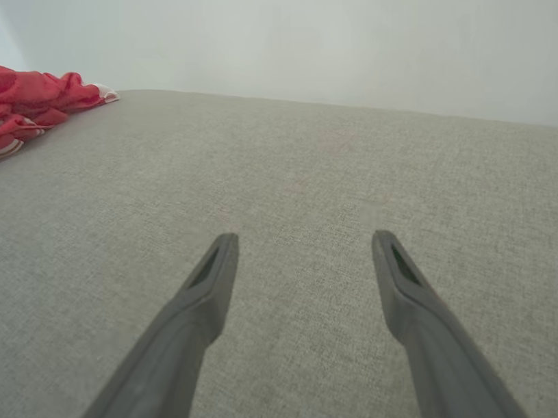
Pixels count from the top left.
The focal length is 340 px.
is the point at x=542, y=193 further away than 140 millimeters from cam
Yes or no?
Yes
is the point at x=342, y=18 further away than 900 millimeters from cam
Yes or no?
No
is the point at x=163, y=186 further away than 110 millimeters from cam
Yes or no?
Yes
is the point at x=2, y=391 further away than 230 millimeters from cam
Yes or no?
No
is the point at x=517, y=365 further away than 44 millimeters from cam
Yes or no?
Yes
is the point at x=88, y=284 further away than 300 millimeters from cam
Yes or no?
No
